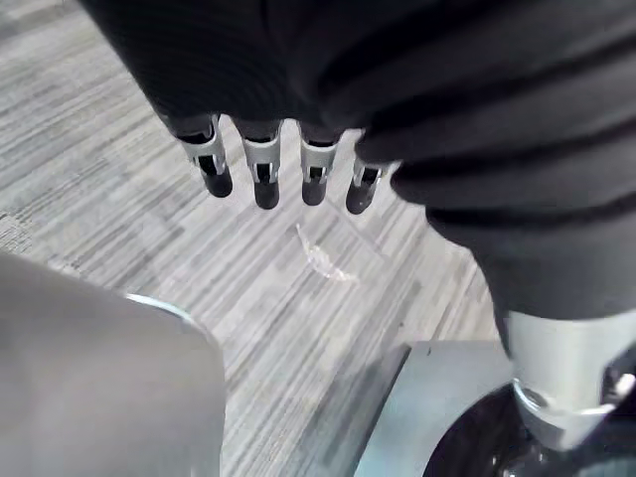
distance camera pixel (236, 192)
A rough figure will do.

63 cm

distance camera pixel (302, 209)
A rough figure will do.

70 cm

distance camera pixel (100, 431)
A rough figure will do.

14 cm

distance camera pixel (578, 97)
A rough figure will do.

6 cm

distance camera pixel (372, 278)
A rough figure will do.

73 cm

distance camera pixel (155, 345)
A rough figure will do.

17 cm

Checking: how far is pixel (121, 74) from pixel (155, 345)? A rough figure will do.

65 cm

